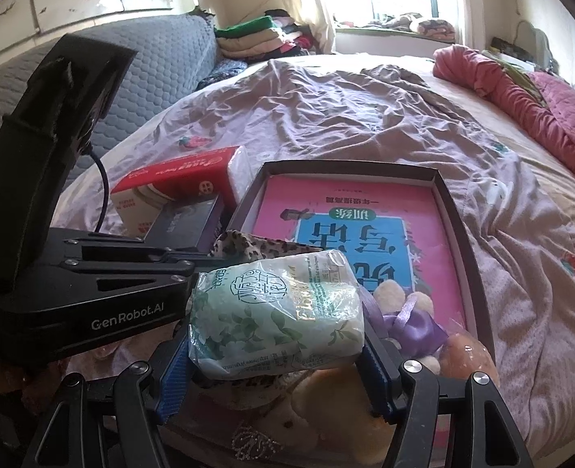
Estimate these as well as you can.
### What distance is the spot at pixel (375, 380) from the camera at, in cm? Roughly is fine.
7 cm

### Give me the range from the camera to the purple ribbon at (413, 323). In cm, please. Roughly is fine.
11 cm

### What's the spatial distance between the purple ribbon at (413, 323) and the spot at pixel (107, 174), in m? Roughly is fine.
0.65 m

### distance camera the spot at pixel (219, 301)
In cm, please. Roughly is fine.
10 cm

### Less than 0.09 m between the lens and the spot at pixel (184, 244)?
no

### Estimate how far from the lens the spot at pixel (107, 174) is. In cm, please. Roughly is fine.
48 cm

